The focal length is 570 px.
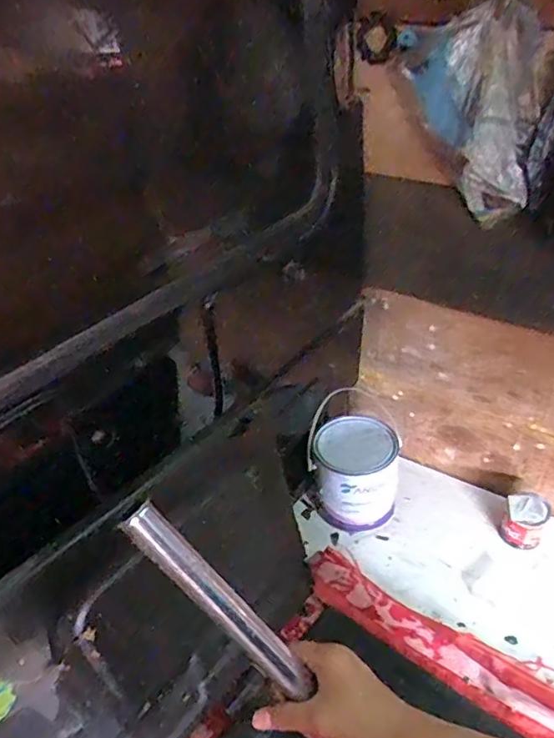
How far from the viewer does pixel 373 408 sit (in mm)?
1088

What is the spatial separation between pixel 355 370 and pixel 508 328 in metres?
0.31

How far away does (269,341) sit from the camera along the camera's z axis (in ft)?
3.64

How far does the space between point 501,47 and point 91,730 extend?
0.87 m

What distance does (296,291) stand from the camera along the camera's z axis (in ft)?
3.29

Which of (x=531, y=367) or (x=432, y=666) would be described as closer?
(x=432, y=666)

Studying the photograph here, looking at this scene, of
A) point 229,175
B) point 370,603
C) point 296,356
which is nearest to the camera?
point 370,603

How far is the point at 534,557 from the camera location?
2.890 feet

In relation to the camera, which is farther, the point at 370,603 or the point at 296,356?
the point at 296,356

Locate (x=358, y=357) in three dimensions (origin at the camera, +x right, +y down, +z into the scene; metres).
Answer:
(0.152, -0.020, 1.052)

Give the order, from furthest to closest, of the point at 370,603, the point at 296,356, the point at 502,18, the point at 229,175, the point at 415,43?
the point at 296,356 → the point at 229,175 → the point at 370,603 → the point at 415,43 → the point at 502,18

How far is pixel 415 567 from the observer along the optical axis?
906 mm

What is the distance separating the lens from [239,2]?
744 millimetres

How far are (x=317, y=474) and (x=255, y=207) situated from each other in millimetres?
445

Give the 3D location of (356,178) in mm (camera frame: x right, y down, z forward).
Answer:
(119, -277, 855)

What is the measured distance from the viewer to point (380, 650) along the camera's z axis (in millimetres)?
779

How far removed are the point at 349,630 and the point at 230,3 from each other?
2.826ft

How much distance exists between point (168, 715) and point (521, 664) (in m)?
0.49

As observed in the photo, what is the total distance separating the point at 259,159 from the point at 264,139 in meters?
0.04

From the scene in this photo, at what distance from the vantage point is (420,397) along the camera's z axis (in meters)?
1.02

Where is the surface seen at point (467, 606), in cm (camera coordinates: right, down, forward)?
(29.5, 36.9, 83.5)

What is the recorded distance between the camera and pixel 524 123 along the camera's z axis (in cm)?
67.1

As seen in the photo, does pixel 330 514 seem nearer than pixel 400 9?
No
